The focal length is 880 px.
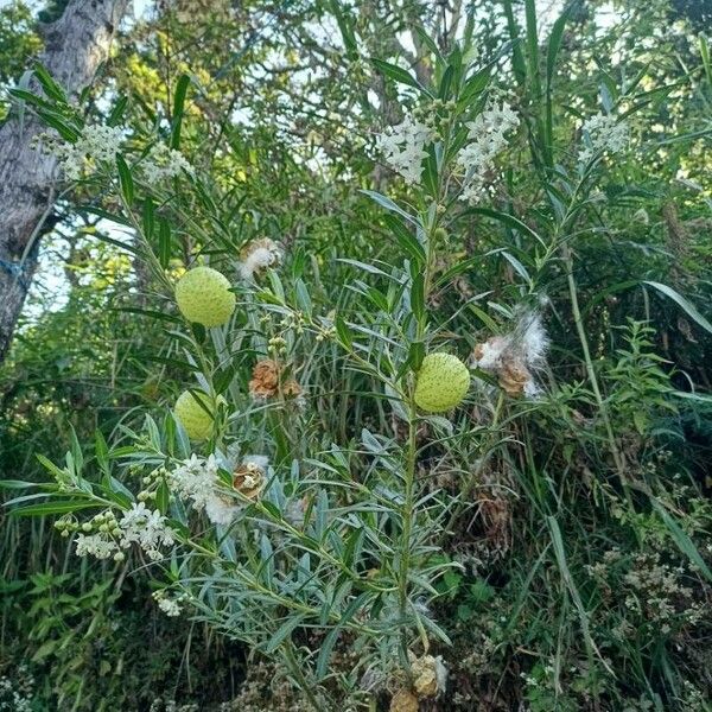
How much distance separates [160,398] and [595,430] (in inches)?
43.7

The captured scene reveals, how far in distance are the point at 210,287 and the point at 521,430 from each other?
2.89 feet

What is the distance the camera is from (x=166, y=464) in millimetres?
1166

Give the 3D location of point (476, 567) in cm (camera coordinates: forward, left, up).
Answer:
(172, -23, -41)

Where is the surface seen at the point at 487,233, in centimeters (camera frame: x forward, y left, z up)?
(196, -29, 27)

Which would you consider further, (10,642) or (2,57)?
(2,57)

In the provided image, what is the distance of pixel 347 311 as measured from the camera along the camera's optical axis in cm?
183

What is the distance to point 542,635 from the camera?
5.14 feet

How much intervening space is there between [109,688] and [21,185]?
1.65 meters

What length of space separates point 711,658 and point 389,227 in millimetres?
969

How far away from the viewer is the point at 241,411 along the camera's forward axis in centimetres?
144

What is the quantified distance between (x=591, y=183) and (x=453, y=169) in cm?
33

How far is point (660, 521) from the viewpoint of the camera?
1602 mm

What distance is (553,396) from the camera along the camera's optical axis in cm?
158

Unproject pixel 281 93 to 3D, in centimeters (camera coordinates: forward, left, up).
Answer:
(275, 23, 82)

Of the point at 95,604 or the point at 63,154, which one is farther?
the point at 95,604

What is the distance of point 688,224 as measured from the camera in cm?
180

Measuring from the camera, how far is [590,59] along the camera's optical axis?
2.24 metres

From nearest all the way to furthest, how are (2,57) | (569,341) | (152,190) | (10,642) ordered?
(152,190)
(569,341)
(10,642)
(2,57)

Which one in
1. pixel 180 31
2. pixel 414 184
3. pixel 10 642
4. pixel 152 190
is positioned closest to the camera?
pixel 414 184

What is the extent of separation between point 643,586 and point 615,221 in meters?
0.83

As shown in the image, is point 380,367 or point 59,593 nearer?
point 380,367

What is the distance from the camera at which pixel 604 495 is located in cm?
164
